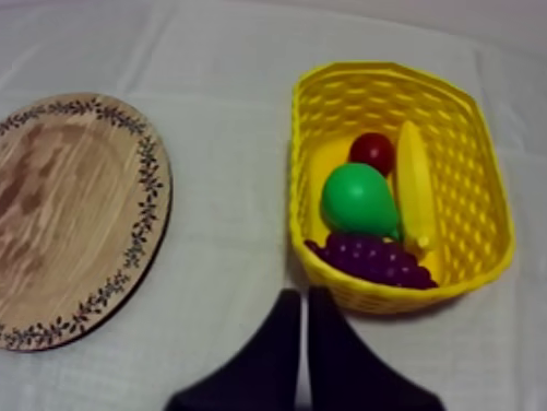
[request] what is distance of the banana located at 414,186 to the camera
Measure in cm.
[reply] It's about 38.2 cm away.
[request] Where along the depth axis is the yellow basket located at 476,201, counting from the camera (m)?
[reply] I'd say 0.351 m.
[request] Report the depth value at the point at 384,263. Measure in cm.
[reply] It's about 33.0 cm away.
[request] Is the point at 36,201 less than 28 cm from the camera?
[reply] No
